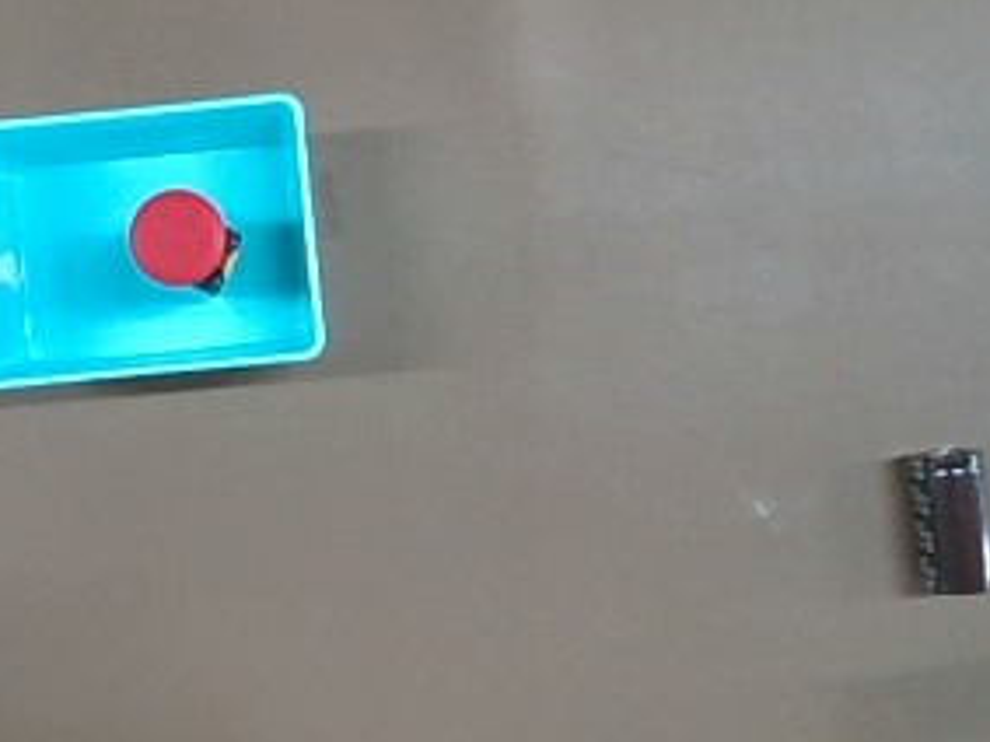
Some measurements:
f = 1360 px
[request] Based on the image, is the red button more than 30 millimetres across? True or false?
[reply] true
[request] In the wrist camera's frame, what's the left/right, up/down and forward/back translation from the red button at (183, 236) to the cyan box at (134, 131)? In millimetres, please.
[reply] left by 25, up by 47, forward by 39
